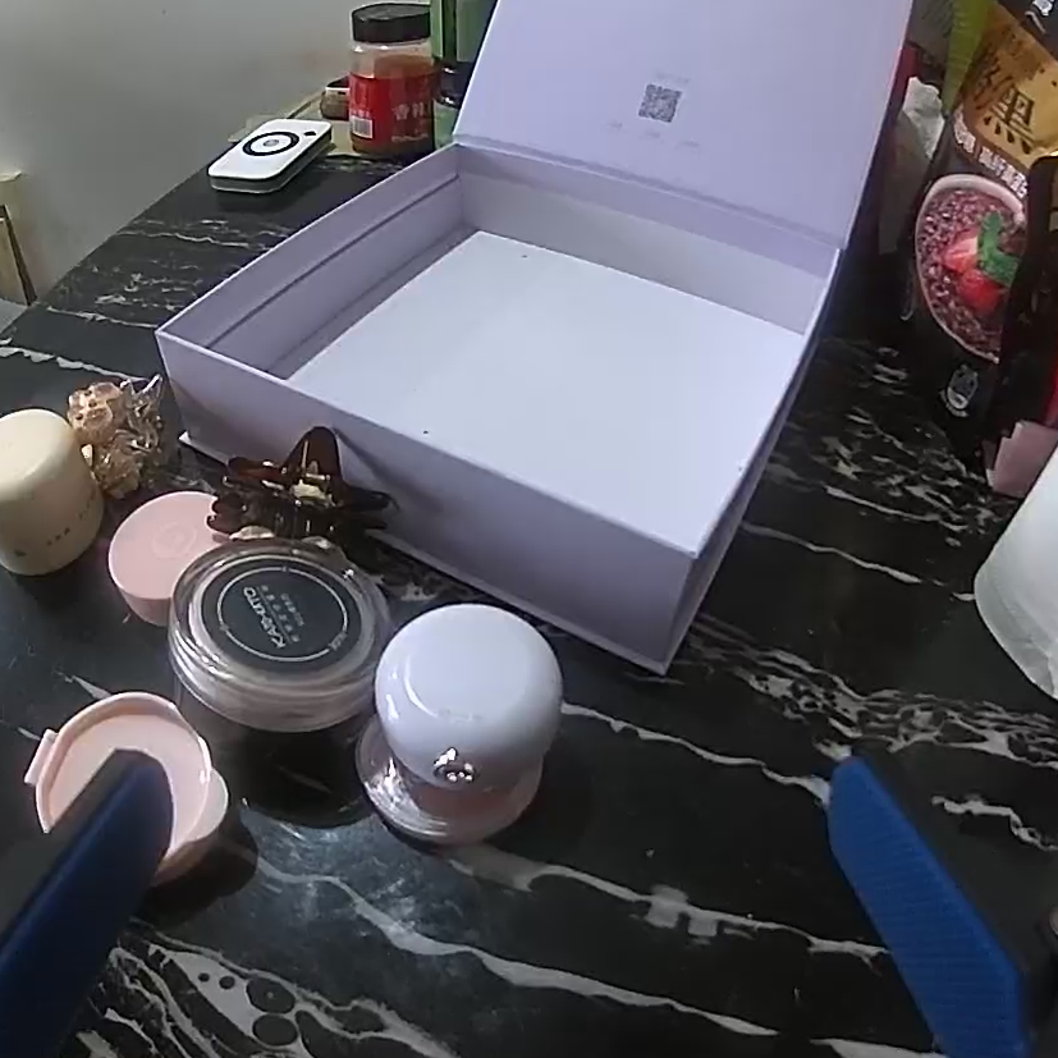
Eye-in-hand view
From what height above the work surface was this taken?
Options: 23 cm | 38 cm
23 cm
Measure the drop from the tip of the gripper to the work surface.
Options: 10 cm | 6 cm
10 cm
